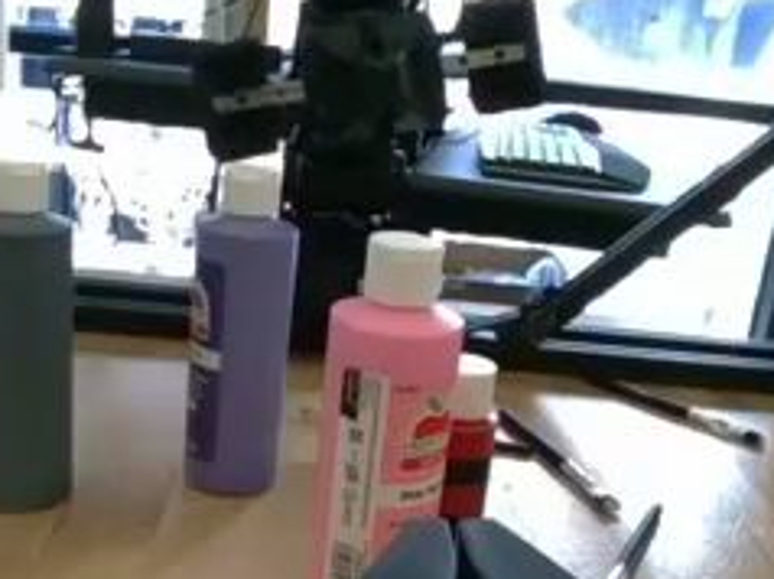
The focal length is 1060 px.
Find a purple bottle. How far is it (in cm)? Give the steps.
Pixel: (242, 239)
Edges: (232, 494), (250, 166)
Size in pixels = √((250 − 232)² + (494 − 166)²) = 328 px
True size ≈ 16.4 cm
Depth = focal length × true size ÷ size in pixels = 1060 × 16.4 ÷ 328 = 53.0 cm
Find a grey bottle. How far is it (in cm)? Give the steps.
Pixel: (17, 239)
Edges: (15, 163), (25, 508)
Size in pixels = √((25 − 15)² + (508 − 163)²) = 345 px
True size ≈ 16.0 cm
Depth = focal length × true size ÷ size in pixels = 1060 × 16.0 ÷ 345 = 49.2 cm
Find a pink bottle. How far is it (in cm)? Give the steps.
Pixel: (391, 352)
Edges: (324, 424), (447, 434)
Size in pixels = √((447 − 324)² + (434 − 424)²) = 123 px
True size ≈ 4.5 cm
Depth = focal length × true size ÷ size in pixels = 1060 × 4.5 ÷ 123 = 38.8 cm
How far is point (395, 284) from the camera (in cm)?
37.5
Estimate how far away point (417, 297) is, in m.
0.38
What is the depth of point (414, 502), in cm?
39.6
